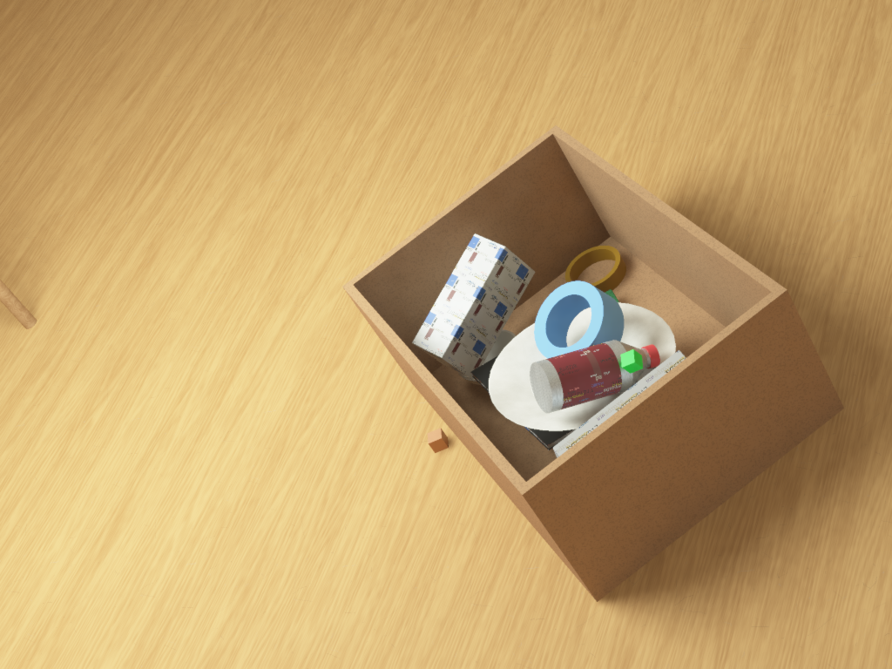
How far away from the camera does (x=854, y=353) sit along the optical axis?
6.883 feet

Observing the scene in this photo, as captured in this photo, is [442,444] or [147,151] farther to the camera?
[147,151]

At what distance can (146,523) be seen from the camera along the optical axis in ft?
8.421

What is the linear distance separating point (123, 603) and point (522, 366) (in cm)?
74.5

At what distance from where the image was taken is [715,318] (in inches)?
89.03

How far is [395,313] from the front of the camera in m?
2.409

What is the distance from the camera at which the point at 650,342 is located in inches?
84.95

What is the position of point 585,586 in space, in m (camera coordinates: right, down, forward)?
(0.175, 0.315, 2.002)

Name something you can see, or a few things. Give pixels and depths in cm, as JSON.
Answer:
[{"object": "block", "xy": [437, 440], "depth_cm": 233.8}, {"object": "cube", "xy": [631, 361], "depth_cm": 203.1}]

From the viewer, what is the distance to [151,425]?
275.6 centimetres

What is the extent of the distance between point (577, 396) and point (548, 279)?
0.482m

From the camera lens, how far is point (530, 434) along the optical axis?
228.0 cm

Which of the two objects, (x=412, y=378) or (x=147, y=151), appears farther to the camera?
(x=147, y=151)

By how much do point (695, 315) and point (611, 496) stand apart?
44.2 cm

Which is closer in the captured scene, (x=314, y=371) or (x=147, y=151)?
(x=314, y=371)

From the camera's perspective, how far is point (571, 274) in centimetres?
246.1

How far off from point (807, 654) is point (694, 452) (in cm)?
28.6

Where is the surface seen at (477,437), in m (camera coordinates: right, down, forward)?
(0.039, 0.128, 1.990)
